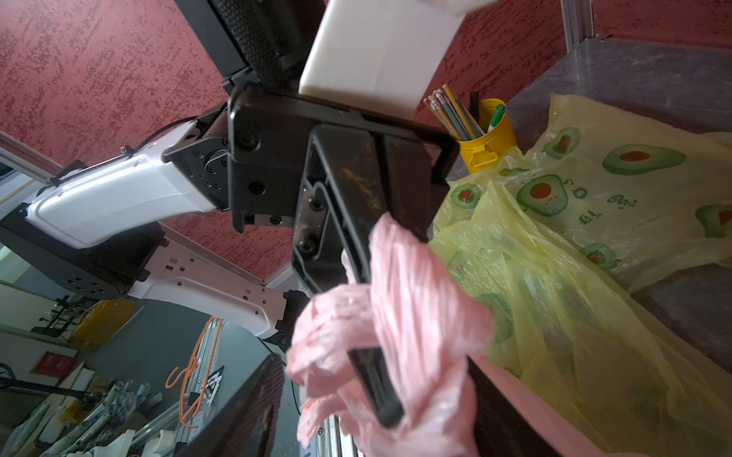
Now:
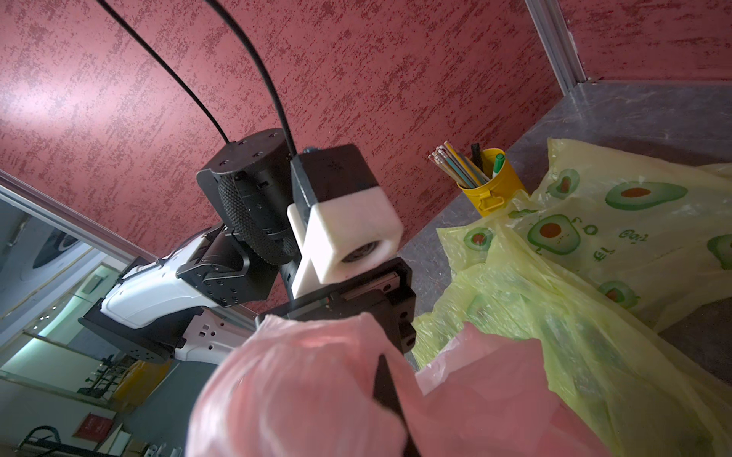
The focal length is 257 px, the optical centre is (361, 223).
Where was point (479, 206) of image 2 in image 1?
[471, 162]
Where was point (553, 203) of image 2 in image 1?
[547, 163]
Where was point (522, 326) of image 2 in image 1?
[500, 283]
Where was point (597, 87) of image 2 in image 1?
[604, 44]
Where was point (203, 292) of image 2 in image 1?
moved
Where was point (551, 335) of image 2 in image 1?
[527, 292]
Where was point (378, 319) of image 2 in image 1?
moved
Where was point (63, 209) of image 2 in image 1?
out of view
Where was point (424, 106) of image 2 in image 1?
hidden
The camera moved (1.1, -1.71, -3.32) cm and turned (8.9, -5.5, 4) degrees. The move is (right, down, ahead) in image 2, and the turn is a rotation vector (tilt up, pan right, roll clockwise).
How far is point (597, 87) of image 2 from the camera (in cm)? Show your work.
Same point in image 1: (604, 44)
Lens distortion: small, but non-square pixels can throw off triangulation
Estimated depth ≈ 53.6 cm
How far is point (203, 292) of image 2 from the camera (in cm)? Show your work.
Same point in image 1: it moved, so can't triangulate
Estimated depth ≈ 24.2 cm
